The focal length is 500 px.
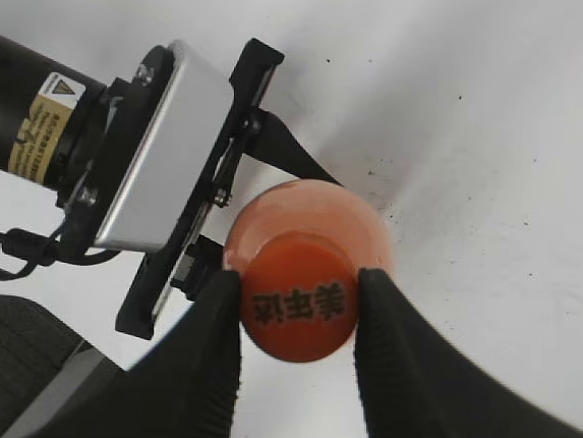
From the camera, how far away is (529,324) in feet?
1.146

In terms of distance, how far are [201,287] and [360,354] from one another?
156 mm

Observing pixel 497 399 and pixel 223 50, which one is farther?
pixel 223 50

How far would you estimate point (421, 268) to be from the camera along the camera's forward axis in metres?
0.353

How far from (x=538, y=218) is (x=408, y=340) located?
11.88 inches

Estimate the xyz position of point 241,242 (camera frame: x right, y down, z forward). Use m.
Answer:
(-0.016, 0.008, 0.163)

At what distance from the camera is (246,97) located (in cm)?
25.1

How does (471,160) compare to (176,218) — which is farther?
(471,160)

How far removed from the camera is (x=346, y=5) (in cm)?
34.9

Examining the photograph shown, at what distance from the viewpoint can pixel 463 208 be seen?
349 mm

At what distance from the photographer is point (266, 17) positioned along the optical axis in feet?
1.163

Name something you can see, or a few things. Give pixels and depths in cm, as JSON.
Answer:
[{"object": "cap", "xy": [300, 309], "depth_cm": 11.7}]

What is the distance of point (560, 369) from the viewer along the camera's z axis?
0.349 meters

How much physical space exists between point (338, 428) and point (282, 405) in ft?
0.140

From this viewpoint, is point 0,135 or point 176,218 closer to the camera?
point 176,218

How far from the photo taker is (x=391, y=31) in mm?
348

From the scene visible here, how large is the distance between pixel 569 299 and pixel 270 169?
22.8 centimetres

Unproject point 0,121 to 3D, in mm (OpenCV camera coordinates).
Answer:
(-121, -41, 212)
